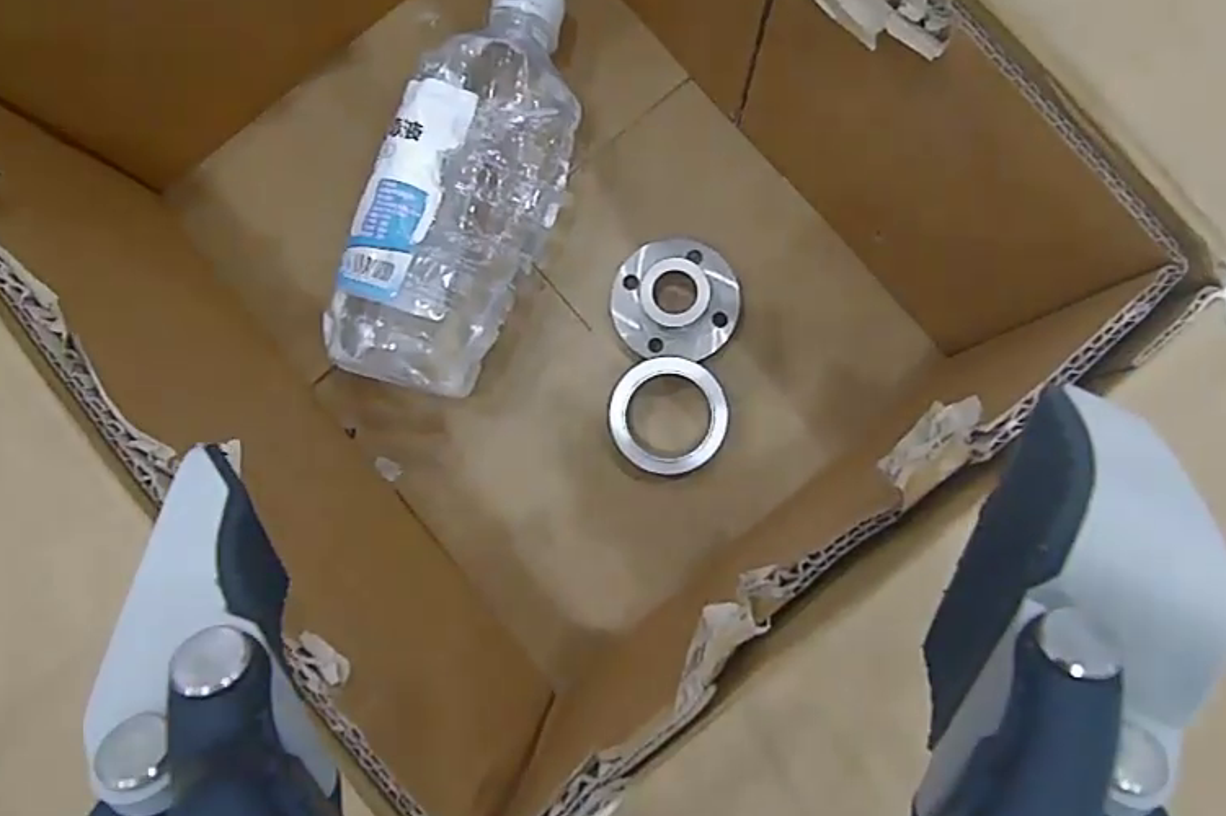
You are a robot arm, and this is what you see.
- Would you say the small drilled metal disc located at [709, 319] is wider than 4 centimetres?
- Yes
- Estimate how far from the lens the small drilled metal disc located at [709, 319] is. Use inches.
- Approximately 13.7 inches
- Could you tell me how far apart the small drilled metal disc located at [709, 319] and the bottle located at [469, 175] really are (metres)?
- Approximately 0.118 metres
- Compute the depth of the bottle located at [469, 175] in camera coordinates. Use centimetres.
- Approximately 31.4 centimetres
